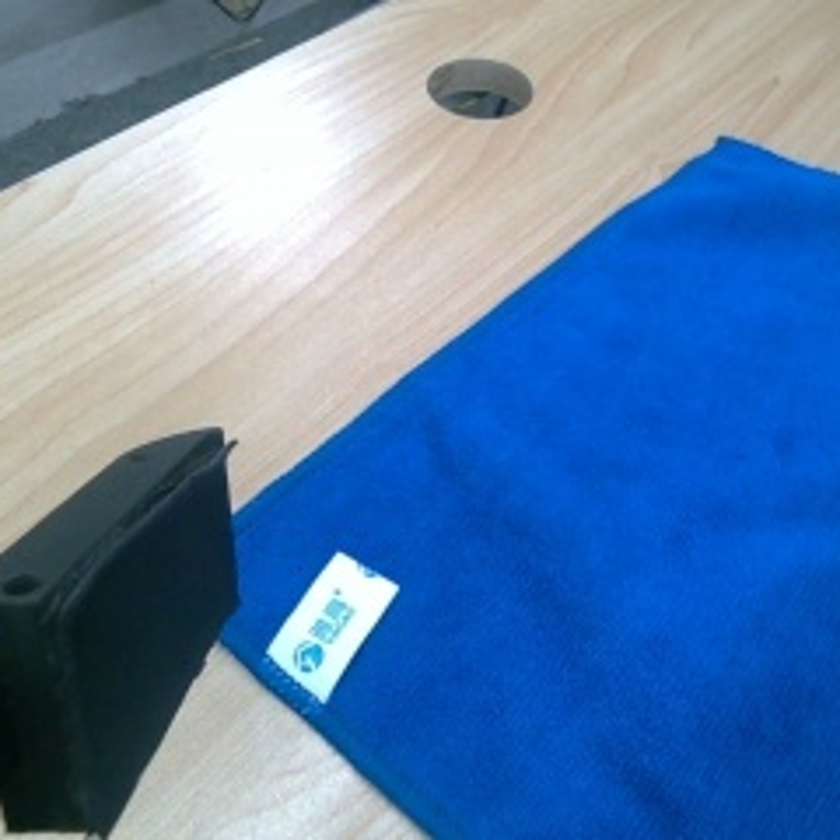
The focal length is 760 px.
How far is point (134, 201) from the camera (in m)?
0.292
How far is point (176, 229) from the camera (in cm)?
28.5
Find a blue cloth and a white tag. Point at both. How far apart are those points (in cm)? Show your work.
Blue cloth: pixel (635, 673), depth ≈ 19.7 cm
White tag: pixel (327, 628), depth ≈ 20.0 cm
Difference in the image plane ≈ 8.1 cm
Depth difference = 20.0 − 19.7 = 0.3 cm
Total distance = √(difference in the image plane² + depth difference²) = √(8.1² + 0.3²) = 8.1 cm
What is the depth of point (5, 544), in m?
0.210
